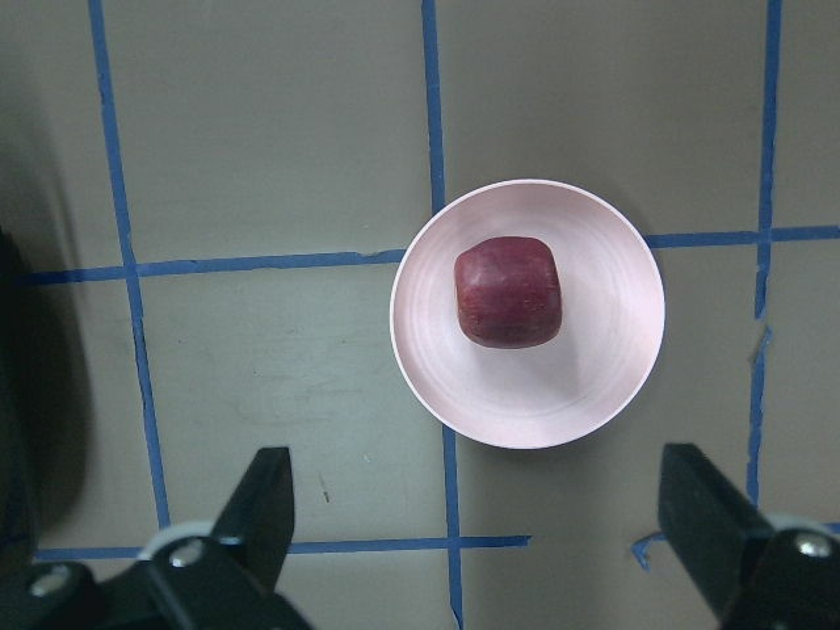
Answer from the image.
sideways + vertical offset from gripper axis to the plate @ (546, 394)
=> Right by 7.0 cm, down by 8.7 cm
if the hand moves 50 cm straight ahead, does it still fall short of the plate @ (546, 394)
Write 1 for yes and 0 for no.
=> 0
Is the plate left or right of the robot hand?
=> Right
